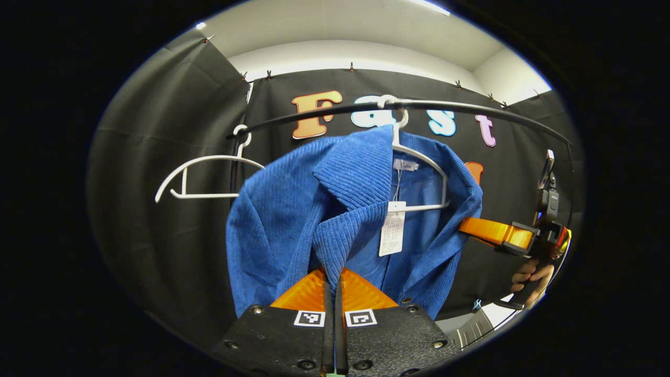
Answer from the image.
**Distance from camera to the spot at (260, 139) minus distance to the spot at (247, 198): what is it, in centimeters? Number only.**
67.6

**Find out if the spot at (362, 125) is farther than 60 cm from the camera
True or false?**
True.

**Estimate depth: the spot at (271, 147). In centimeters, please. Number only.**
80.6

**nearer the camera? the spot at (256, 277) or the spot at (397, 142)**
spot at (256, 277)

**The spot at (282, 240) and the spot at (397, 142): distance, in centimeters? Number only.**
19.6

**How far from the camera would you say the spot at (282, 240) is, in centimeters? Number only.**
15.2

